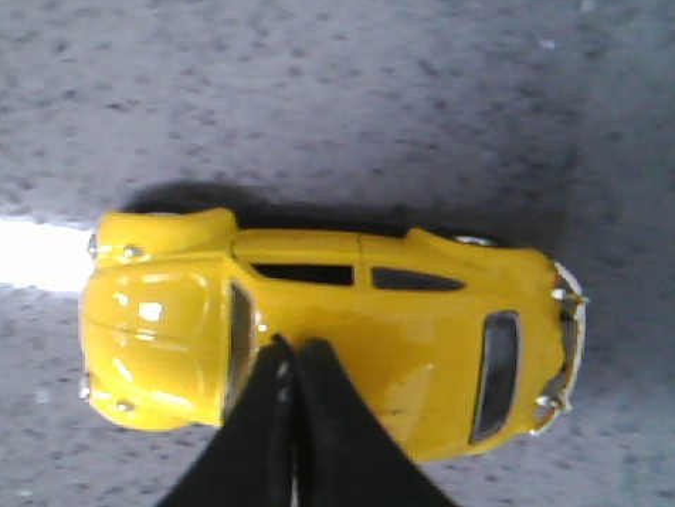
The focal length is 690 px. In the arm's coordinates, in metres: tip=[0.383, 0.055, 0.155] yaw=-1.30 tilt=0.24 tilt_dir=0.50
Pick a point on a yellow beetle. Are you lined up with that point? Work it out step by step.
Yellow beetle: at (455, 335)
Going straight down, the gripper lands at: (311, 320)
Error right in the picture ~ 0.028 m
Error up in the picture ~ 0.007 m, after correcting for the viewing angle (in raw pixels, the point is below the landing spot)
Picture right, in the arm's axes = (cos(yaw), sin(yaw)) = (cos(-1.30), sin(-1.30)) = (0.267, -0.964)
Picture up, in the arm's axes = (-sin(yaw), cos(yaw)) = (0.964, 0.267)
Move = error right * picture right + error up * picture up = 0.028 * (0.267, -0.964) + 0.007 * (0.964, 0.267) = (0.014, -0.025) m
Goal = tip + move = (0.383, 0.055) + (0.014, -0.025) = (0.397, 0.030) m
Length of the move = sqrt(0.014**2 + (-0.025)**2) = 0.029 m
Lined up (within 0.02 m)? 0.029 >= 0.02, so no
